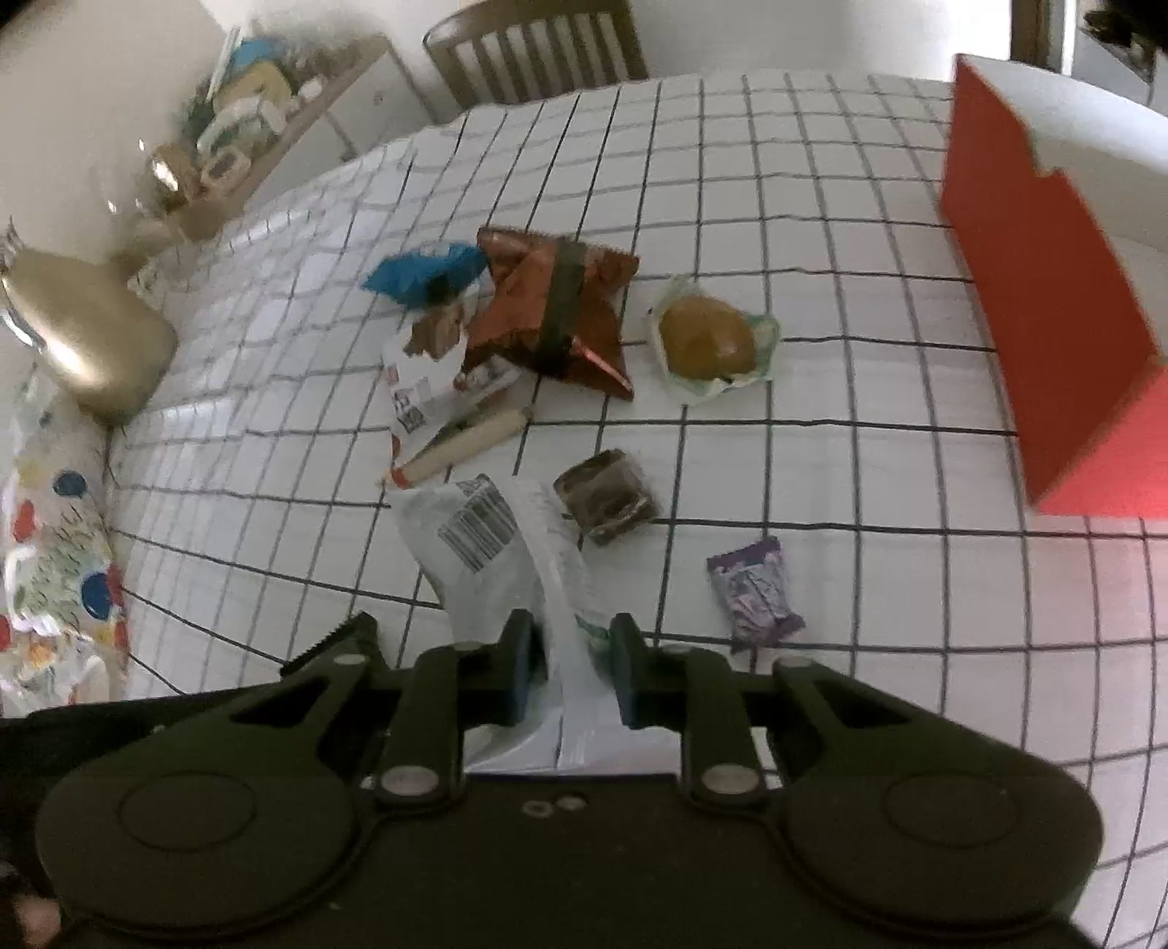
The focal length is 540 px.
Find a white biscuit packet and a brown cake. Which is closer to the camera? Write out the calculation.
White biscuit packet: at (431, 365), depth ≈ 26.3 cm
Brown cake: at (606, 495), depth ≈ 20.7 cm
Comparison: 20.7 < 26.3
Closer: brown cake
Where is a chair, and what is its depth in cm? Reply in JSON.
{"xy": [538, 44], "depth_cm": 78.3}
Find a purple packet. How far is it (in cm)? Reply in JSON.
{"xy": [756, 595], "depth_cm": 18.7}
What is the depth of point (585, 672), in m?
0.12
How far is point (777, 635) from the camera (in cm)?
17.8
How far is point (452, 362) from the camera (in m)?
0.26
